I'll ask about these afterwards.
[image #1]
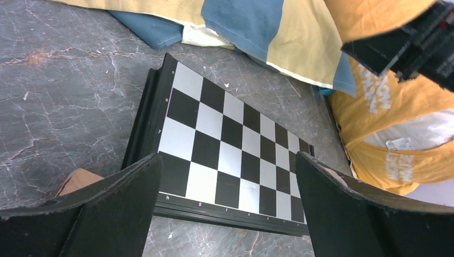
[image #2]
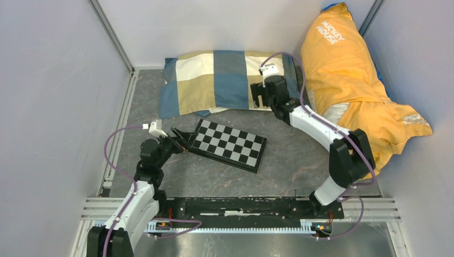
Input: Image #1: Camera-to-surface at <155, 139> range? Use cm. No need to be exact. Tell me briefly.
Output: Close to 21cm.
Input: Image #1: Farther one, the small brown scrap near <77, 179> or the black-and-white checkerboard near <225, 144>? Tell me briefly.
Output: The black-and-white checkerboard.
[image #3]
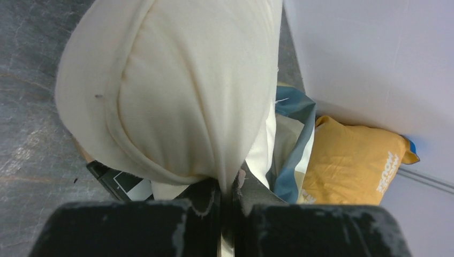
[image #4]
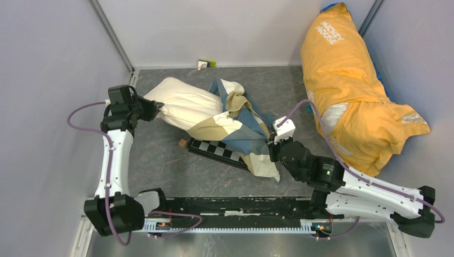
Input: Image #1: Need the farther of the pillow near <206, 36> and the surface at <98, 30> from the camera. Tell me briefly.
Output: The farther one is the pillow near <206, 36>.
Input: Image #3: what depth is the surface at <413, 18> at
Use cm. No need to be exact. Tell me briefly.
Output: Close to 44cm.
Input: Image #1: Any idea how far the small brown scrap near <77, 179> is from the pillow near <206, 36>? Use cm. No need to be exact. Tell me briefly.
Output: I get 25cm.
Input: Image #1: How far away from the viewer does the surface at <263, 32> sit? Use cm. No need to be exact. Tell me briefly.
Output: Close to 40cm.
